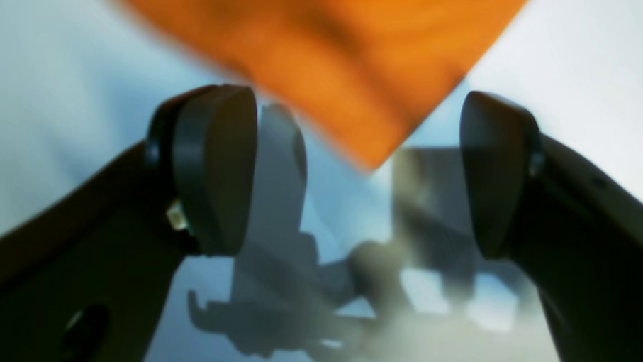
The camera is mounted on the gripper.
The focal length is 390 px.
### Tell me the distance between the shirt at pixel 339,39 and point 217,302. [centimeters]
10.8

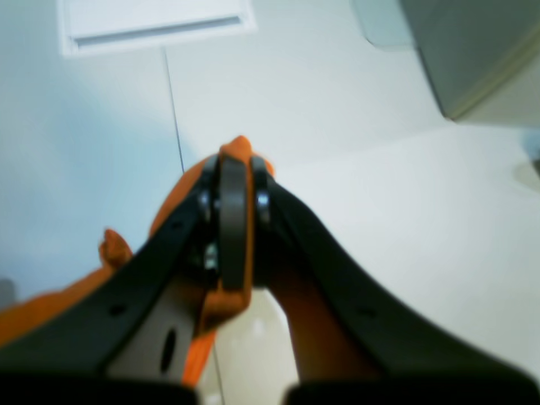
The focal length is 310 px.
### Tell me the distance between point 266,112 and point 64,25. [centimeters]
26.0

